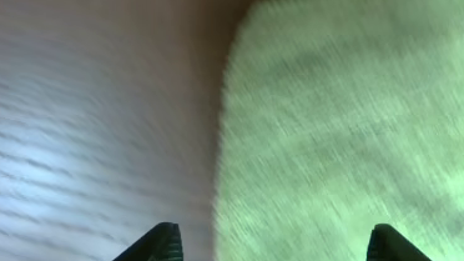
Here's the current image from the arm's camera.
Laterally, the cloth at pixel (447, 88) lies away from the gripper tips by 82 mm right.
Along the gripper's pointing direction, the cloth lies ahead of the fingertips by 99 mm.
